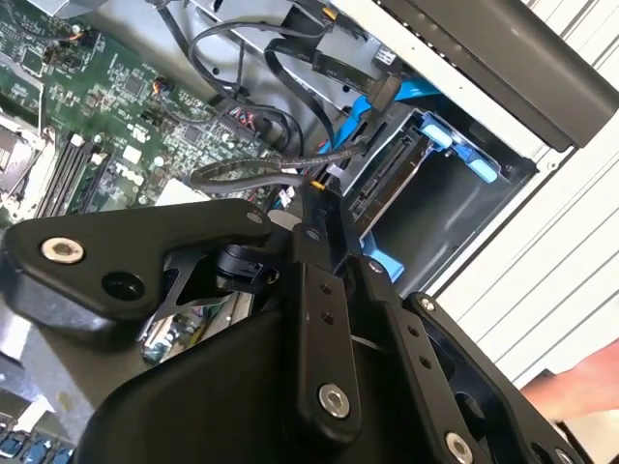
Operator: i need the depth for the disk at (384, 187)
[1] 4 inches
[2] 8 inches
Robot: [2] 8 inches
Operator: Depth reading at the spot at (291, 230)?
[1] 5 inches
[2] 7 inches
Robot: [1] 5 inches
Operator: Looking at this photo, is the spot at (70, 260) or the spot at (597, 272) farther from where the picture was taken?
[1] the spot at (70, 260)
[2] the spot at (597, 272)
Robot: [2] the spot at (597, 272)
